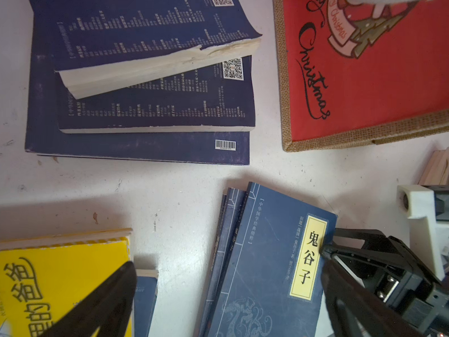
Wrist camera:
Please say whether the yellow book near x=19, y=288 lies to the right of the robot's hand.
No.
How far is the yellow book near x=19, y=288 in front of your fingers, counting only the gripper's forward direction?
2.2 centimetres.
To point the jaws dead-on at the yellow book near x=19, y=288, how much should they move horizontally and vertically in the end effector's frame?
Left 15.1 centimetres, down 4.9 centimetres.
